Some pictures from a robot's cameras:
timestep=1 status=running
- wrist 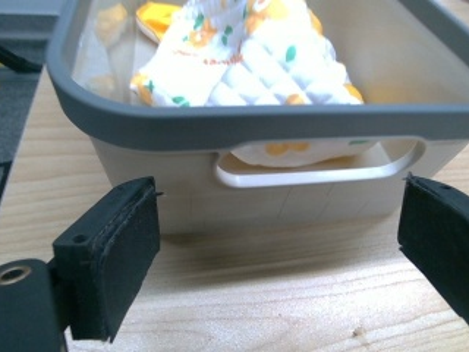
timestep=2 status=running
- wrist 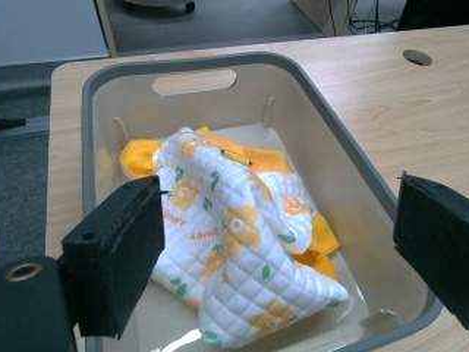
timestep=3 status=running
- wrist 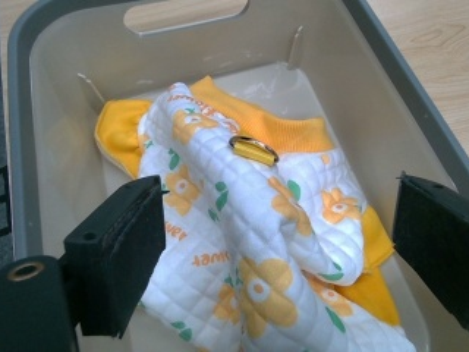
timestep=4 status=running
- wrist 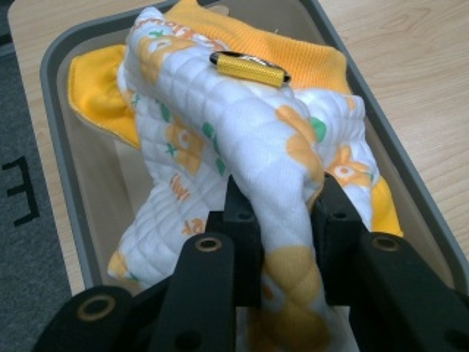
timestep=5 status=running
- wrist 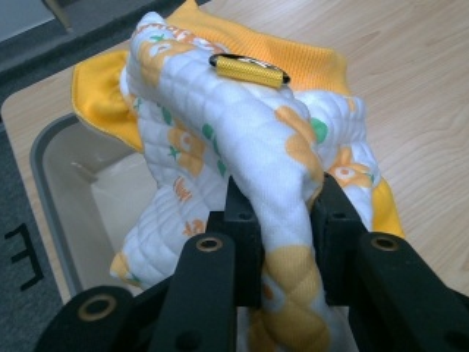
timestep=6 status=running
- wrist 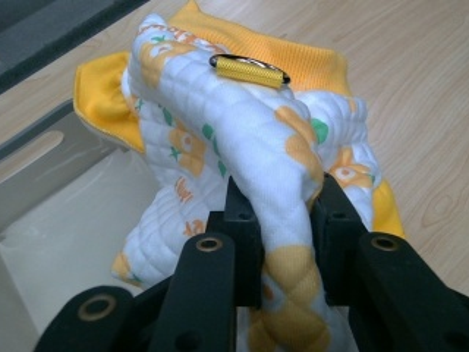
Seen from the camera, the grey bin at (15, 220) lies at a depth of 34.2 centimeters.
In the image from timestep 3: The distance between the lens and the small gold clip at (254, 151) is 14.8 centimeters.
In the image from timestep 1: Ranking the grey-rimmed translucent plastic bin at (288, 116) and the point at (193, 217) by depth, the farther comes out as the point at (193, 217).
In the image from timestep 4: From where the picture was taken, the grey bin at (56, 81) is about 21.7 centimeters away.
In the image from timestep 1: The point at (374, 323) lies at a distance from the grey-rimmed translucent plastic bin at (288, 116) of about 11.5 centimeters.
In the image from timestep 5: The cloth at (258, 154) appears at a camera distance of 8.3 centimeters.
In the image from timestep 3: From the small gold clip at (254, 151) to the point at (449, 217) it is 8.8 centimeters.
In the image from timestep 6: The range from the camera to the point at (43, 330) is 30.4 centimeters.
